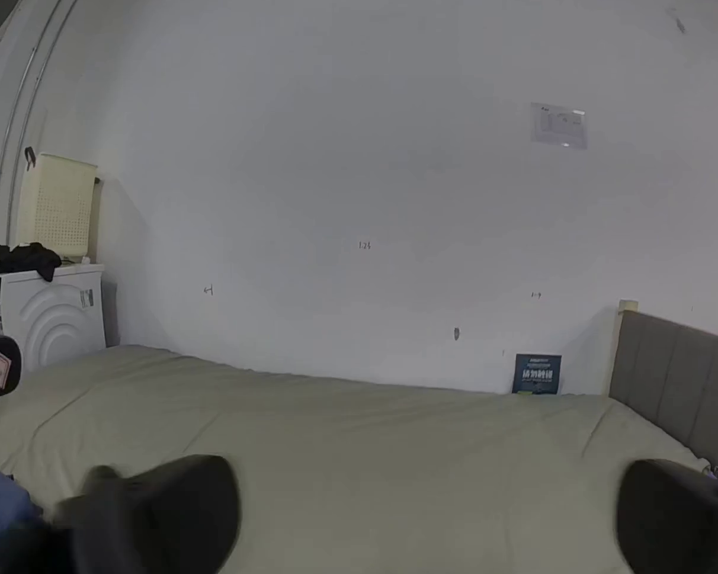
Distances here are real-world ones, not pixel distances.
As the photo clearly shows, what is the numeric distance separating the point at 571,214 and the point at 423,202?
537 mm

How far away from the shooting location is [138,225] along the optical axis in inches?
55.21

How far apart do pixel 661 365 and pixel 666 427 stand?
18.0 cm

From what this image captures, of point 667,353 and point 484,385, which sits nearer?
point 667,353

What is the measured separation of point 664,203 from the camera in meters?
0.911

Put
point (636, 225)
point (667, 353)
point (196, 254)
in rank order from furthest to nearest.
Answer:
1. point (196, 254)
2. point (636, 225)
3. point (667, 353)

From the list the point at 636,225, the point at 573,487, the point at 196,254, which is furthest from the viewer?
the point at 196,254

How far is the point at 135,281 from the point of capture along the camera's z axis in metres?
1.426

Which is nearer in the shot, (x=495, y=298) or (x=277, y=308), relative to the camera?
(x=495, y=298)

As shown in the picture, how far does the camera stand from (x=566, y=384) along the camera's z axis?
104.8cm

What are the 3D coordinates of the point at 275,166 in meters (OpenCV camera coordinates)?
(-0.330, -0.455, 1.231)

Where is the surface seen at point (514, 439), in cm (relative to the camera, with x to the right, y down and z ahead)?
(36.2, 37.0, 69.2)

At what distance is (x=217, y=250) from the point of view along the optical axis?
1306mm

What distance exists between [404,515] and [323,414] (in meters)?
0.423

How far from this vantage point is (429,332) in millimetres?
1149

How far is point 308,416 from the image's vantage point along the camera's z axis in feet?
2.758

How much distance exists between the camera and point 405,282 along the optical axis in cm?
115.5

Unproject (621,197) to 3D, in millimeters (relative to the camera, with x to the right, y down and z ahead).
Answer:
(951, -353, 958)

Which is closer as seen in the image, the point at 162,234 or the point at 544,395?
the point at 544,395

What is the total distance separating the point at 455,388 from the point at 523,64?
1269mm

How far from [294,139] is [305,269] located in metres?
0.497

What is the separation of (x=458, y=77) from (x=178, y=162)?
1214 mm

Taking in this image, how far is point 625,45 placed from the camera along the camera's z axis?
2.877ft
